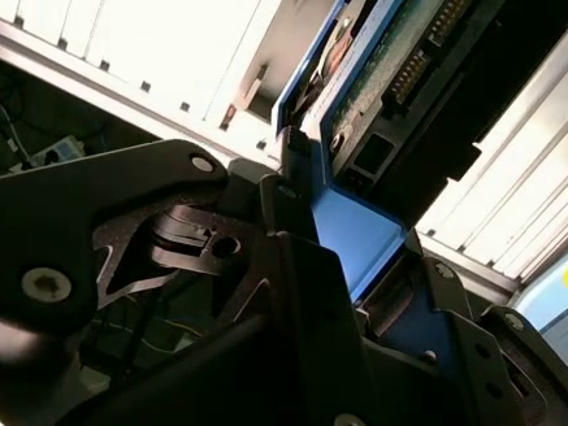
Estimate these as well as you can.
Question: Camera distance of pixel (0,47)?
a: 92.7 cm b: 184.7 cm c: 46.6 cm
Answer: c

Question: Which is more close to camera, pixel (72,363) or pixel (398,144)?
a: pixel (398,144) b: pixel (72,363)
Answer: b

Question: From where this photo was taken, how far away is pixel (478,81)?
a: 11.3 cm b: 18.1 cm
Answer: a

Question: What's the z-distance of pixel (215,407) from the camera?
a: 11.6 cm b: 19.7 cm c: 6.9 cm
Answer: c

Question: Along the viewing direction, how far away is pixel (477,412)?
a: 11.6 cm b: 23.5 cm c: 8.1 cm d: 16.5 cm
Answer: c

